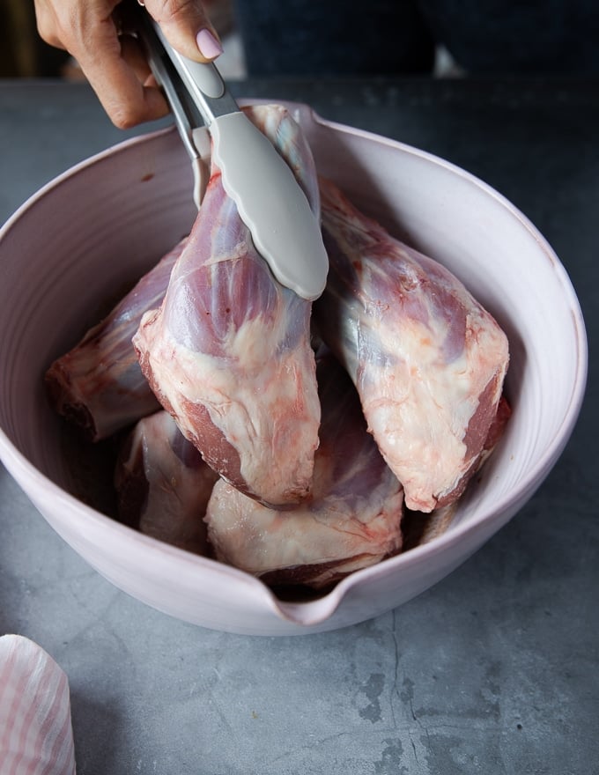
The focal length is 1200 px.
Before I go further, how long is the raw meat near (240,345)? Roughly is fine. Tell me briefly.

18 centimeters.

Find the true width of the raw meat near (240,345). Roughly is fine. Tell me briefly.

About 8 centimeters across.

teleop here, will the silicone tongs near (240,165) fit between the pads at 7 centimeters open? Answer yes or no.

Yes

